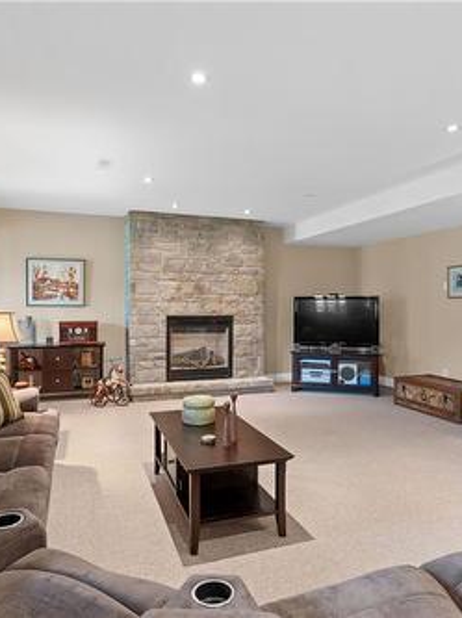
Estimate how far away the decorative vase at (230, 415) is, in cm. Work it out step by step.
Edge pixels: (231, 393), (231, 445)
Actual size: about 33.9 cm
Size in the image = 445 - 393 = 52 px
Focal length: about 440 px
Distance = focal length * actual size / size in the image = 440 * 33.9 / 52 = 286.8 cm
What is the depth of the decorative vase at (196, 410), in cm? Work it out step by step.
Edge pixels: (181, 411), (215, 411)
Actual size: about 25.3 cm
Size in the image = 215 - 181 = 34 px
Distance = focal length * actual size / size in the image = 440 * 25.3 / 34 = 327.4 cm
